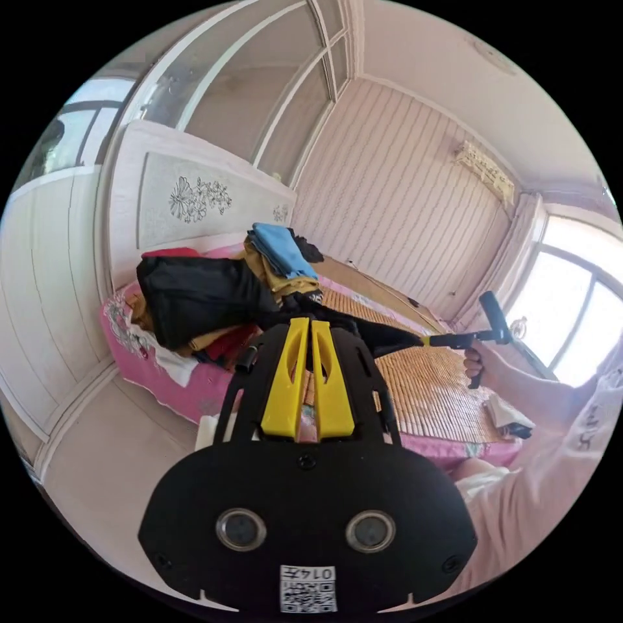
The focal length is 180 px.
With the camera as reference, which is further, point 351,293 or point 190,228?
point 351,293

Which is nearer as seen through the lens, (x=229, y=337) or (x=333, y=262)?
(x=229, y=337)

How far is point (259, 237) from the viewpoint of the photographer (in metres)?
0.70

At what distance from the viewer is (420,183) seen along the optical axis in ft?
6.03

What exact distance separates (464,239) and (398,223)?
109.7cm

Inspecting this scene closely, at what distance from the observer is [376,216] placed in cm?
215.4

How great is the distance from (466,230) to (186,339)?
3260 millimetres

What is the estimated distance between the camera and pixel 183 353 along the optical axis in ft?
1.25

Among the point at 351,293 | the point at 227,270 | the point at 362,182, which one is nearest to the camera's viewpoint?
the point at 227,270

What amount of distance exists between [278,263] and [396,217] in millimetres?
2189

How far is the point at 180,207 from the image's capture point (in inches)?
24.40

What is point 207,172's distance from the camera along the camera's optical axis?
66.9 cm

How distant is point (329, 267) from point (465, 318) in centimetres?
224.8

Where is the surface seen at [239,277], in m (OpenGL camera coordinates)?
(-0.251, 0.132, -0.580)

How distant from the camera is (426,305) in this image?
8.292 feet

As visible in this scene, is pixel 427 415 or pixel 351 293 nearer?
pixel 427 415

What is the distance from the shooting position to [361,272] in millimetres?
2371

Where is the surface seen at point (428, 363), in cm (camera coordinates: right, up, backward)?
(68.4, -28.2, -95.4)

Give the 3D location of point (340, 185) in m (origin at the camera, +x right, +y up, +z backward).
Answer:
(0.344, 1.741, -2.060)

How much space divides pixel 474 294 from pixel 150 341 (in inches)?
138.46

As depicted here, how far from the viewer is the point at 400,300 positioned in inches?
80.04

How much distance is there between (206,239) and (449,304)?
3.17m

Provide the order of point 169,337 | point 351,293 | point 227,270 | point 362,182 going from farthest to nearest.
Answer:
point 362,182, point 351,293, point 227,270, point 169,337
